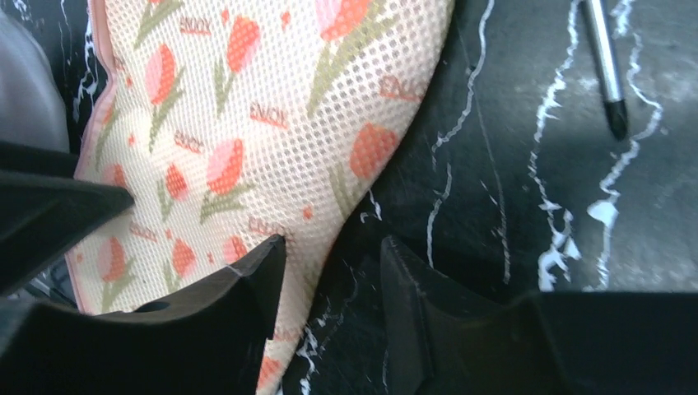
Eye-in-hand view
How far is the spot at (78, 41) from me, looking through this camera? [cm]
27.2 centimetres
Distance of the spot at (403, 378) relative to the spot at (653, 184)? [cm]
9.3 centimetres
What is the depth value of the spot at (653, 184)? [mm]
104 millimetres
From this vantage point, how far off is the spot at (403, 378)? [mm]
85 millimetres
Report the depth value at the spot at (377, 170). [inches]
5.3 inches
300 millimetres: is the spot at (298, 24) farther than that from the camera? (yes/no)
no
